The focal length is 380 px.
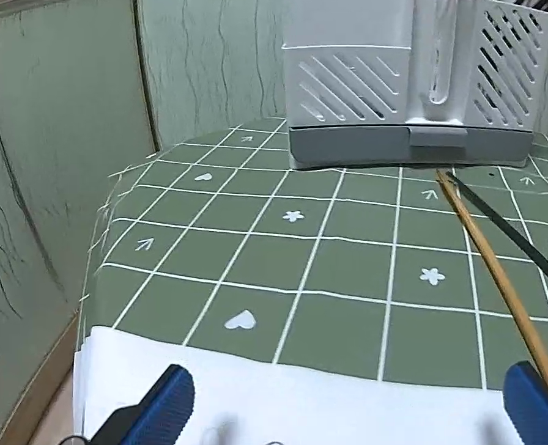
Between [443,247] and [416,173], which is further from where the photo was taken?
[416,173]

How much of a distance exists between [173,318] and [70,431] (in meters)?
0.644

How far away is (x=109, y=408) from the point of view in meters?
0.155

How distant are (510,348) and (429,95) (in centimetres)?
22.7

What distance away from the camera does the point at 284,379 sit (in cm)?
15.8

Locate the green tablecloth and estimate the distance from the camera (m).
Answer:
(285, 250), 0.237 m

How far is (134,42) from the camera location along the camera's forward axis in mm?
830

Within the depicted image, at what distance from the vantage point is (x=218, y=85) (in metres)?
0.847

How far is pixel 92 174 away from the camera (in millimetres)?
782

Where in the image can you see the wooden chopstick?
[499,281]

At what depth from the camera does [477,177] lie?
300 mm

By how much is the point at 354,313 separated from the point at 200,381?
0.280ft

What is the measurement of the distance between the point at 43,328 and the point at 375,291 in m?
0.716

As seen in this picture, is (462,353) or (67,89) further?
(67,89)

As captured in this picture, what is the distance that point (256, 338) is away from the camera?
0.181m

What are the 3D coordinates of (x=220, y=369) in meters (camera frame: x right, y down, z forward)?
(-0.027, 0.068, 0.166)

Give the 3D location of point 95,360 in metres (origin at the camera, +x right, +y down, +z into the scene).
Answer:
(-0.102, 0.071, 0.181)

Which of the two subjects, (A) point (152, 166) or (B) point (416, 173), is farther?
(A) point (152, 166)

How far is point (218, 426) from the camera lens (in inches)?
5.51
